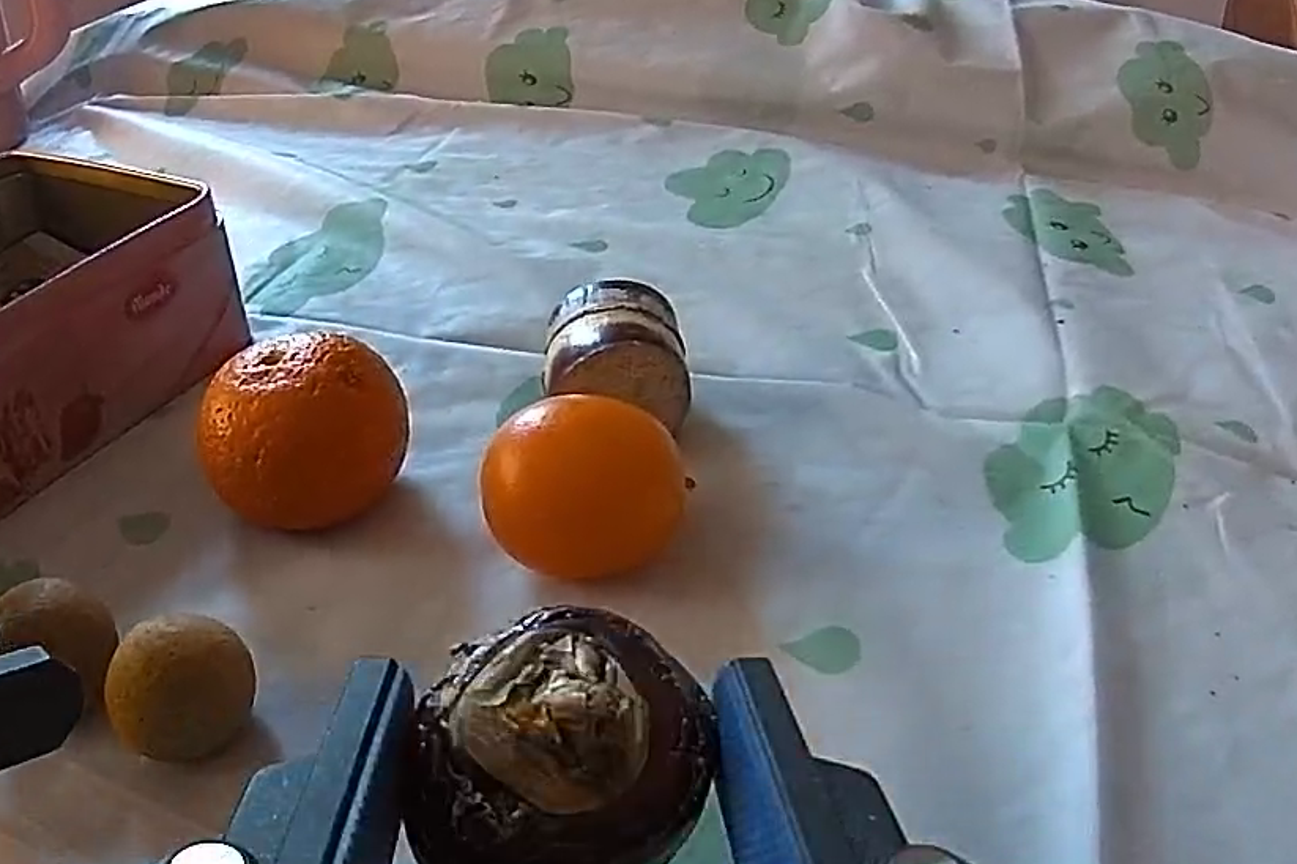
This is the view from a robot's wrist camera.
Trimming the picture from its right side, which would disappear sooner: the mandarin located at (303,431) or the wrinkled dark fruit located at (564,743)?

the wrinkled dark fruit

If the camera may only move in a straight line, which of the wrinkled dark fruit located at (564,743) or the mandarin located at (303,431) is the shorter trip to bump?

the wrinkled dark fruit

If a divider is placed between the wrinkled dark fruit located at (564,743) and the mandarin located at (303,431), on which side of it in the image does the mandarin located at (303,431) end up, right or left?

left

Assuming identical actual sizes, which would cover fewer pixels: the wrinkled dark fruit located at (564,743) or the mandarin located at (303,431)?

the mandarin

